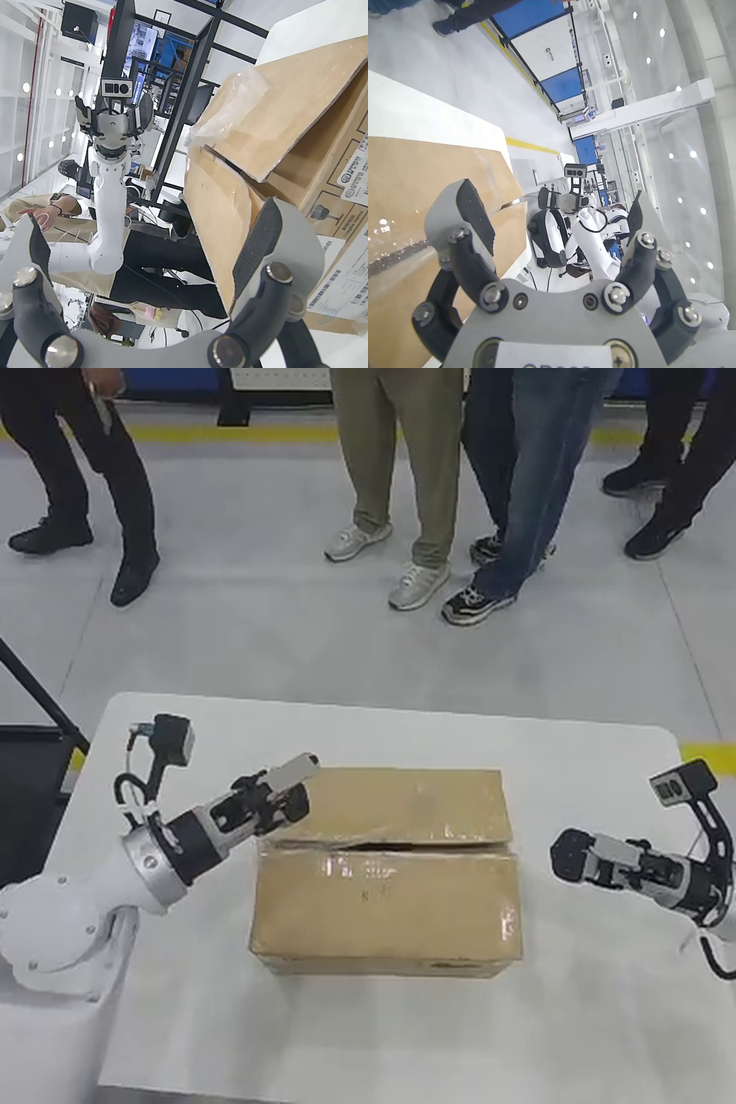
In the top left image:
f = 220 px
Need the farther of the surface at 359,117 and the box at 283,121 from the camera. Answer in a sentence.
In terms of distance to the camera, between the surface at 359,117 and the box at 283,121 the larger belongs to the box at 283,121.

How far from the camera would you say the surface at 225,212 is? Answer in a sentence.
From the viewpoint of this photo, the surface at 225,212 is 25.7 cm away.

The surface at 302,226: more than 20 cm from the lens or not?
no

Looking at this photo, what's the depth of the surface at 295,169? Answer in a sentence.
From where the picture was taken, the surface at 295,169 is about 18.8 cm away.

